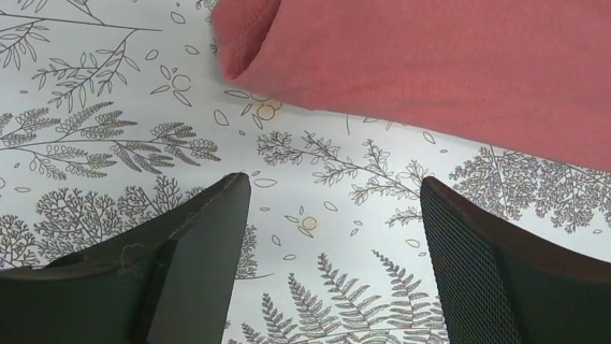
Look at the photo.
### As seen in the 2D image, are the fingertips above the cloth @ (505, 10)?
No.

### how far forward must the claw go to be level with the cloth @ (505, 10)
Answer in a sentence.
The approach depth from the fingertips to the cloth @ (505, 10) is about 3.6 inches.

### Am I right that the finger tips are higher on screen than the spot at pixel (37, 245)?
Yes.

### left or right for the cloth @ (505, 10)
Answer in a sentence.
To reach the cloth @ (505, 10), the hand has to go right.

